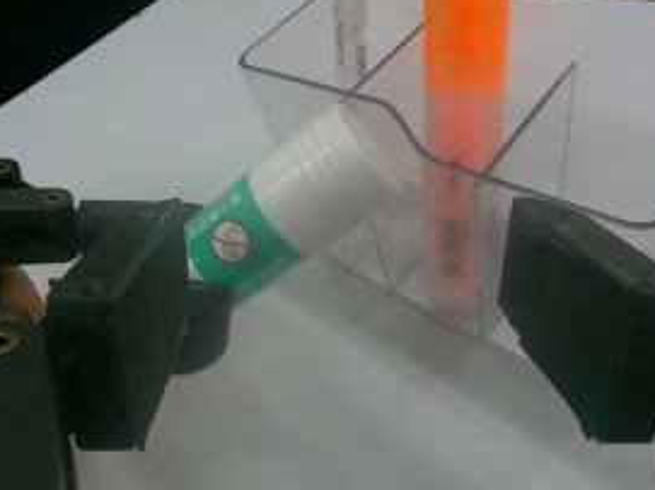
How distant is point (511, 112) from point (525, 92)? Report lengths in cm. Just the number. -> 0.9
How distant is point (489, 269) from point (414, 97)? Report lengths in cm. Just the number. -> 6.3
How distant is point (80, 155) from point (83, 76)? Report lengths in cm. Just the number. -> 12.0
